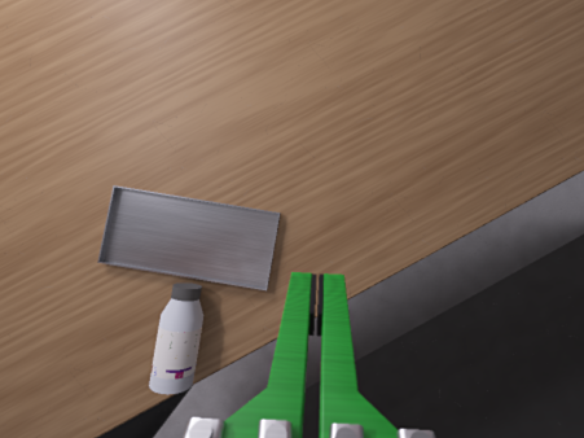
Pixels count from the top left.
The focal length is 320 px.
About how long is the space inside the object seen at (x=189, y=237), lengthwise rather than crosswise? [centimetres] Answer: 19.3
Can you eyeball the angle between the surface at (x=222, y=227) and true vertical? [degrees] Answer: 90
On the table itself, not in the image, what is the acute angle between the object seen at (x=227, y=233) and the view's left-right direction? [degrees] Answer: 10
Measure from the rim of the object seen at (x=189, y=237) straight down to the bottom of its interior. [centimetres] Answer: 0.9
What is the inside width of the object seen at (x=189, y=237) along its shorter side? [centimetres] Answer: 8.7
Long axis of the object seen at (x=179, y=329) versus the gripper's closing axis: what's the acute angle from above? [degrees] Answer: 85
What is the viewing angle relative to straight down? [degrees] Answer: 4
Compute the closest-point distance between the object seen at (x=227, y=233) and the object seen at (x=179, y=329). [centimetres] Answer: 0.6
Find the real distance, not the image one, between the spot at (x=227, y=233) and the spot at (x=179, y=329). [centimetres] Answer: 11.2
